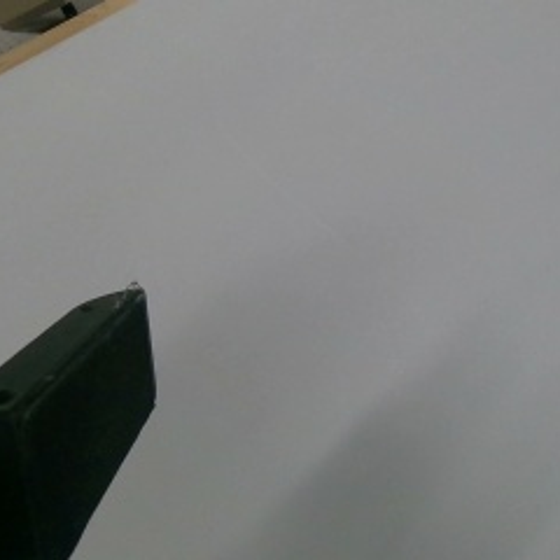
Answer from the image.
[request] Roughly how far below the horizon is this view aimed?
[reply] 51 degrees
